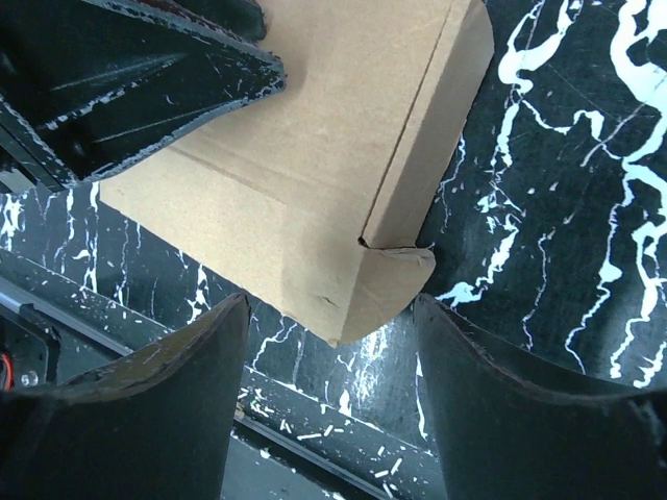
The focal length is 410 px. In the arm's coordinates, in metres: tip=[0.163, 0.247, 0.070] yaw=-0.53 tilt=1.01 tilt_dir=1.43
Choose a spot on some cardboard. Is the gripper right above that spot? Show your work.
Cardboard: pixel (299, 195)
Spot straight below the gripper: (346, 305)
Error right in the picture ~ -0.015 m
Error up in the picture ~ 0.043 m
Picture right, in the arm's axes = (cos(yaw), sin(yaw)) = (cos(-0.53), sin(-0.53)) = (0.863, -0.506)
Picture up, in the arm's axes = (-sin(yaw), cos(yaw)) = (0.506, 0.863)
Move = error right * picture right + error up * picture up = -0.015 * (0.863, -0.506) + 0.043 * (0.506, 0.863) = (0.009, 0.045) m
Goal = tip + move = (0.163, 0.247) + (0.009, 0.045) = (0.172, 0.292) m
Length of the move = sqrt(0.009**2 + 0.045**2) = 0.046 m
Lined up (within 0.02 m)? 0.046 >= 0.02, so no
